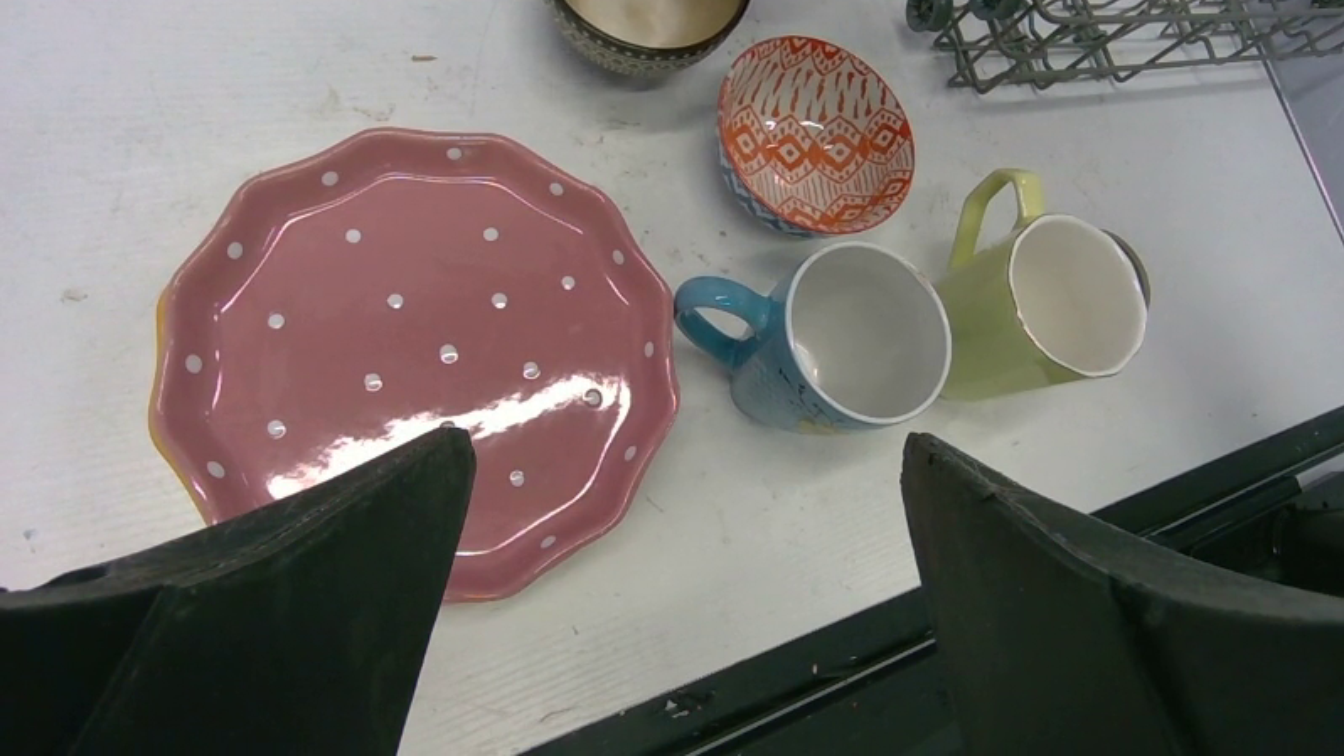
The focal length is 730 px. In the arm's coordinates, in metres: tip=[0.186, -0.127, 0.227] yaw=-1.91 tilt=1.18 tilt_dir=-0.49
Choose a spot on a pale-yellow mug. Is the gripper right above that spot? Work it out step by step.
Pale-yellow mug: at (1043, 297)
Where the gripper would land: (557, 500)
Error right in the picture ~ 0.238 m
Error up in the picture ~ 0.112 m
Picture right, in the arm's axes = (cos(yaw), sin(yaw)) = (cos(-1.91), sin(-1.91)) = (-0.333, -0.943)
Picture up, in the arm's axes = (-sin(yaw), cos(yaw)) = (0.943, -0.333)
Move = error right * picture right + error up * picture up = 0.238 * (-0.333, -0.943) + 0.112 * (0.943, -0.333) = (0.026, -0.262) m
New position = tip + move = (0.186, -0.127) + (0.026, -0.262) = (0.212, -0.389) m
Distance to move = sqrt(0.026**2 + (-0.262)**2) = 0.263 m
Lined up (within 0.02 m)? 0.263 >= 0.02, so no
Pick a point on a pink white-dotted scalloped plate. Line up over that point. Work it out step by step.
Pink white-dotted scalloped plate: at (418, 288)
Where the gripper would land: (557, 500)
Error right in the picture ~ -0.064 m
Error up in the picture ~ 0.086 m
Picture right, in the arm's axes = (cos(yaw), sin(yaw)) = (cos(-1.91), sin(-1.91)) = (-0.333, -0.943)
Picture up, in the arm's axes = (-sin(yaw), cos(yaw)) = (0.943, -0.333)
Move = error right * picture right + error up * picture up = -0.064 * (-0.333, -0.943) + 0.086 * (0.943, -0.333) = (0.102, 0.032) m
New position = tip + move = (0.186, -0.127) + (0.102, 0.032) = (0.288, -0.095) m
Distance to move = sqrt(0.102**2 + 0.032**2) = 0.107 m
Lined up before the move (within 0.02 m)? 0.107 >= 0.02, so no
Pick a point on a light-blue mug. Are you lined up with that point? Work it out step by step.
Light-blue mug: at (841, 361)
Where the gripper would land: (557, 500)
Error right in the picture ~ 0.147 m
Error up in the picture ~ 0.080 m
Picture right, in the arm's axes = (cos(yaw), sin(yaw)) = (cos(-1.91), sin(-1.91)) = (-0.333, -0.943)
Picture up, in the arm's axes = (-sin(yaw), cos(yaw)) = (0.943, -0.333)
Move = error right * picture right + error up * picture up = 0.147 * (-0.333, -0.943) + 0.080 * (0.943, -0.333) = (0.026, -0.165) m
New position = tip + move = (0.186, -0.127) + (0.026, -0.165) = (0.212, -0.292) m
Distance to move = sqrt(0.026**2 + (-0.165)**2) = 0.167 m
Lined up (within 0.02 m)? 0.167 >= 0.02, so no
